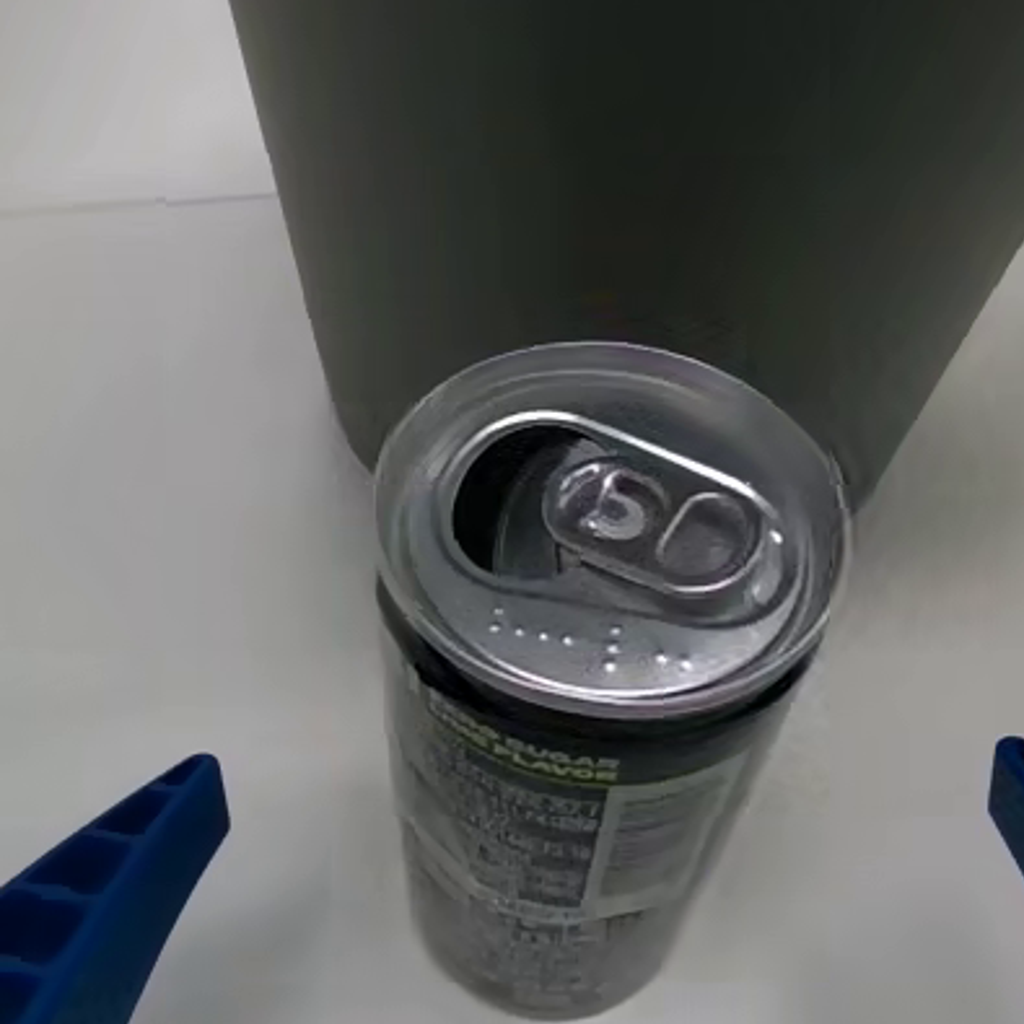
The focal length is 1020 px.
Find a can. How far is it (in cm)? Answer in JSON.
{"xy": [589, 620], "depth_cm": 10.5}
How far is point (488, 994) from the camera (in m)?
0.168
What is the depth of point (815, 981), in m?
0.180
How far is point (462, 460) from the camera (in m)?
0.116
